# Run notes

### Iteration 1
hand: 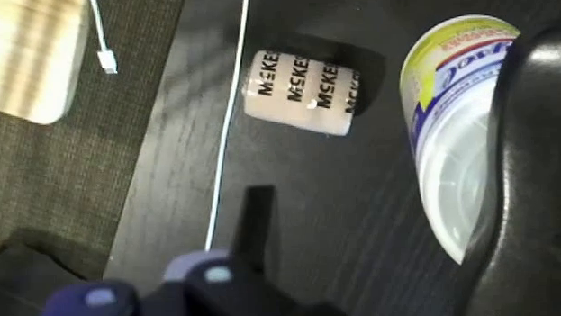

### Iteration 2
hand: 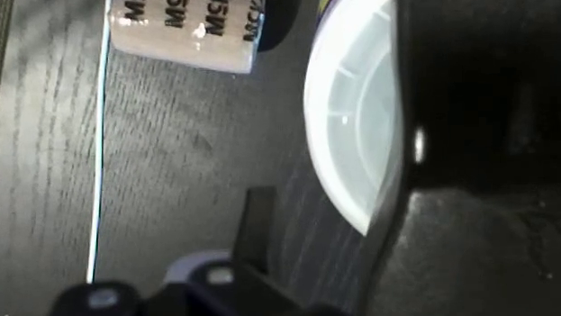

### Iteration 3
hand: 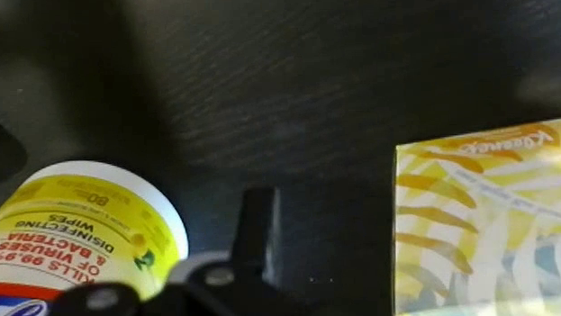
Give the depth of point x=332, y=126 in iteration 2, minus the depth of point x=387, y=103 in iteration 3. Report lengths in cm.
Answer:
-15.5 centimeters
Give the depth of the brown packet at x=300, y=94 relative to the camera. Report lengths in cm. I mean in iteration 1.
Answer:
46.8 centimeters
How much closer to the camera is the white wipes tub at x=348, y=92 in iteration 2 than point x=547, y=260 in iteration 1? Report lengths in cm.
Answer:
7.6 centimeters
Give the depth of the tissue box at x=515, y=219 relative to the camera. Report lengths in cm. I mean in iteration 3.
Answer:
27.0 centimeters
